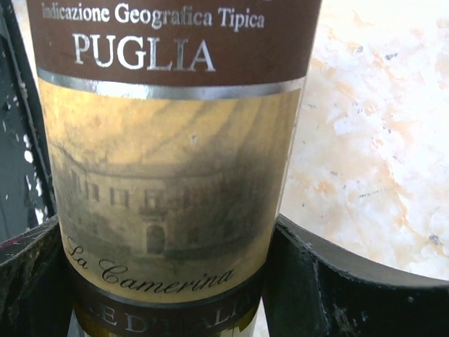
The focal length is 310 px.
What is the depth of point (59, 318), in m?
0.10
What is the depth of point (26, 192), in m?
0.29
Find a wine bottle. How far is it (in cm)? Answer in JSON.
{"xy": [171, 65], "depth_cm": 6.1}
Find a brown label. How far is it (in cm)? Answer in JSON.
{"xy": [187, 38], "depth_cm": 5.9}
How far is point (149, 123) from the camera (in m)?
0.07
